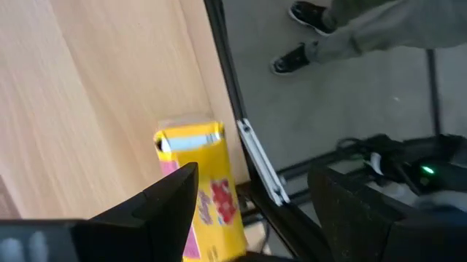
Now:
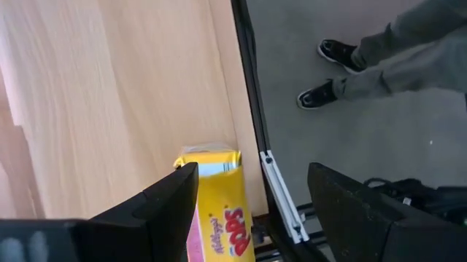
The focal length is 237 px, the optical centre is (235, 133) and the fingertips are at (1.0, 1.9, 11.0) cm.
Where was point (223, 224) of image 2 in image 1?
[210, 195]
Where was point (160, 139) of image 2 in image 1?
[131, 116]
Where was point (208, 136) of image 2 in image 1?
[182, 108]
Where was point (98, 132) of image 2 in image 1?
[61, 117]
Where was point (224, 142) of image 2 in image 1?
[200, 112]
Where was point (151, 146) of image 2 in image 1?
[123, 125]
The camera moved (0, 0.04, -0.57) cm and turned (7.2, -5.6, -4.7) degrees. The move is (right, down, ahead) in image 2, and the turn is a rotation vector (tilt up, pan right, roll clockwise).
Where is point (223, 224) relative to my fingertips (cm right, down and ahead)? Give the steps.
Same point in image 1: (210, 195)
Lens distortion: small
With the camera's turn undone = (210, 195) rotated by (-7.2, 5.6, 4.7) degrees = (226, 226)
Shift in x = 226 - 223 = 3 px, too small to triangulate
Depth by eye ≈ 15.8 cm
Right of the camera = (x - centre x) * depth / focal length = (223 - 235) * 15.8 / 237 = -0.8 cm
Down from the camera = (y - centre y) * depth / focal length = (224 - 133) * 15.8 / 237 = 6.1 cm
Offset = (right, down, depth) - fingertips = (-0.8, 6.1, 15.8) - (1.0, 1.9, 11.0) = (-1.8, 4.2, 4.8) cm
Between the fingers? no
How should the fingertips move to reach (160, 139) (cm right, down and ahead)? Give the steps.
Same point in image 1: (131, 116)
Lens distortion: small
With the camera's turn undone = (131, 116) rotated by (-7.2, 5.6, 4.7) degrees = (158, 139)
Shift in x = 158 - 160 = -2 px, too small to triangulate
Depth by eye ≈ 24.0 cm
Right of the camera = (x - centre x) * depth / focal length = (160 - 235) * 24.0 / 237 = -7.6 cm
Down from the camera = (y - centre y) * depth / focal length = (139 - 133) * 24.0 / 237 = 0.6 cm
Offset = (right, down, depth) - fingertips = (-7.6, 0.6, 24.0) - (1.0, 1.9, 11.0) = (-8.6, -1.3, 13.0) cm
Between the fingers? no
